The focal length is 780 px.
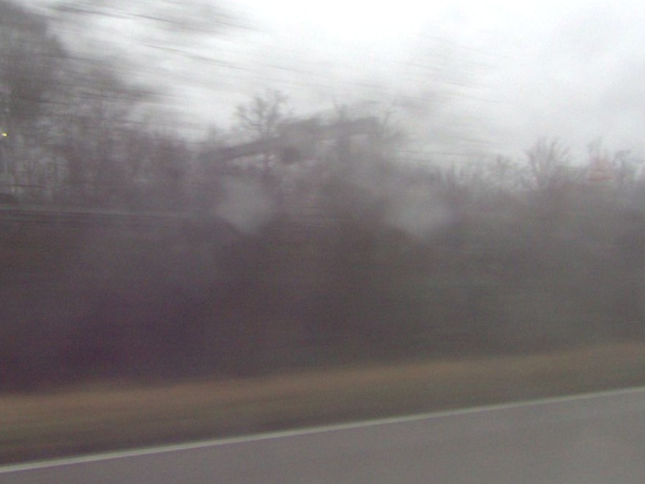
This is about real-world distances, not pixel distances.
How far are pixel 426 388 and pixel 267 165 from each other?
710cm

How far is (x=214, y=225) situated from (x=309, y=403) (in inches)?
227

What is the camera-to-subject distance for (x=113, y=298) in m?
10.9

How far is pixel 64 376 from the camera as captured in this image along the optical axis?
398 inches

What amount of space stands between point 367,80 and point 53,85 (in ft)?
19.3

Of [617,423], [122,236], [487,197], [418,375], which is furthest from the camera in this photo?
[487,197]

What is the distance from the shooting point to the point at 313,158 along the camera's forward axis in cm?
1367

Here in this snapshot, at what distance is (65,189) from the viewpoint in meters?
11.2

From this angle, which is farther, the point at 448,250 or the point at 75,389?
the point at 448,250

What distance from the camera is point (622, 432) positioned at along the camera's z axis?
711 centimetres

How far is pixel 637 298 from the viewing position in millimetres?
22302

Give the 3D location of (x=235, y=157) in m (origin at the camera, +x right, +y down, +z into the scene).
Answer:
(-1.80, -1.68, 16.04)

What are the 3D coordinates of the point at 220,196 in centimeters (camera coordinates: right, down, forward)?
(-189, -80, 1426)

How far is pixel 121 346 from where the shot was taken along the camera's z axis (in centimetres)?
1097

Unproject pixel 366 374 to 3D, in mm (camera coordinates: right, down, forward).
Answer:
(513, 1604, 10083)

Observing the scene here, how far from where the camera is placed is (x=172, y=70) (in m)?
14.4

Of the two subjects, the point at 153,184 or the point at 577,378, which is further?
the point at 153,184

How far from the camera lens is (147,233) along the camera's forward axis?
12573 mm

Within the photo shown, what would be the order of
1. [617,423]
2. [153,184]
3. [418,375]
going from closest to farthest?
1. [617,423]
2. [418,375]
3. [153,184]

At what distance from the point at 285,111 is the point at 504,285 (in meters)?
5.20

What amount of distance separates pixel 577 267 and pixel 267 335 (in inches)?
367

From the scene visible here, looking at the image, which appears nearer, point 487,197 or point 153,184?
point 153,184

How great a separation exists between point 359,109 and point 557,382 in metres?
9.37
